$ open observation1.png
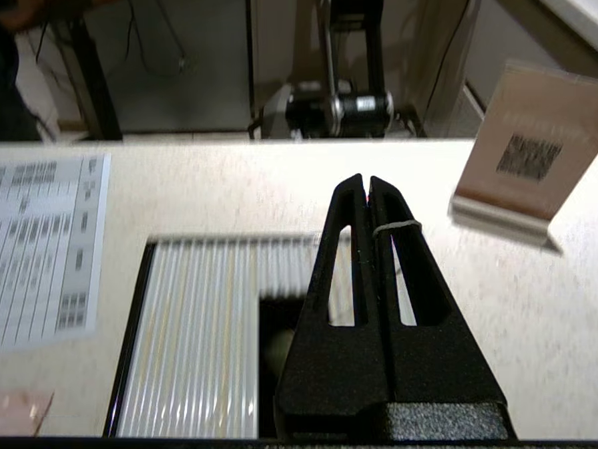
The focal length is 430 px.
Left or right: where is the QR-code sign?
Right
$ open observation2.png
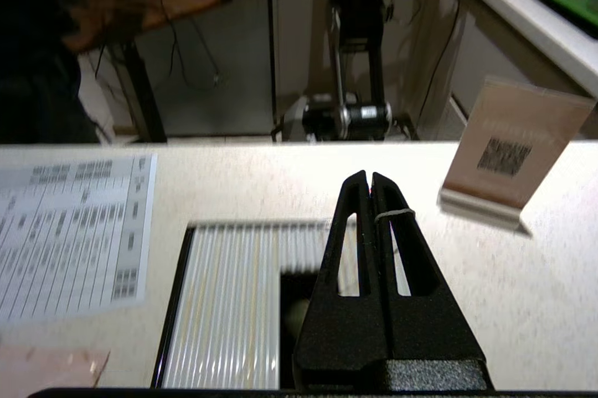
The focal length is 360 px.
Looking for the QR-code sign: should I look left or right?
Right
